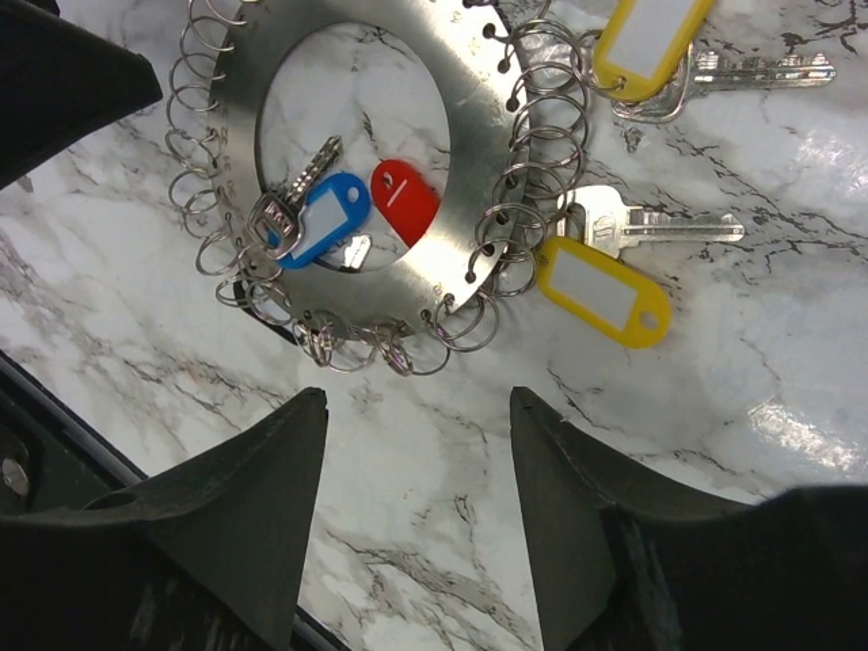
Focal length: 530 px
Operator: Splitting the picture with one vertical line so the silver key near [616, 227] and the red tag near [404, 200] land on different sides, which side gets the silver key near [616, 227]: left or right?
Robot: right
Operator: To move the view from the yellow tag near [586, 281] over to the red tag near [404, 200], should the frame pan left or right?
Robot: left
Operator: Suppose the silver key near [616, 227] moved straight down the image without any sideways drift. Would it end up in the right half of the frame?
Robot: yes
